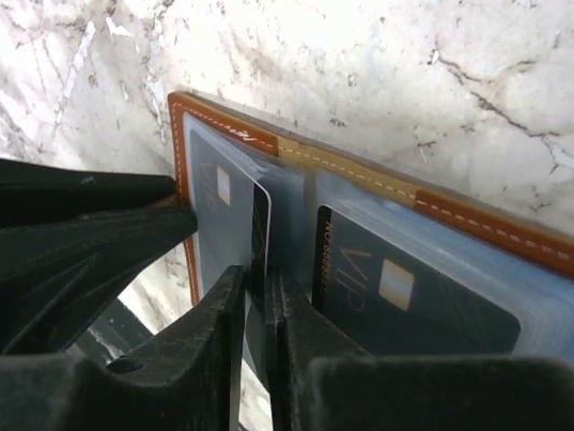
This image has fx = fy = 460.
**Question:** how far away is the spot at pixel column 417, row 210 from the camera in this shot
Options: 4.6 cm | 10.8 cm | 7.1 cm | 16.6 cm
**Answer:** 10.8 cm

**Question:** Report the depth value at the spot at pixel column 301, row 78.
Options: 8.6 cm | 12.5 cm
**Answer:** 12.5 cm

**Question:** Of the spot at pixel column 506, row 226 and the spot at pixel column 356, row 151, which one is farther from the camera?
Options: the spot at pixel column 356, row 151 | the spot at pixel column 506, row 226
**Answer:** the spot at pixel column 356, row 151

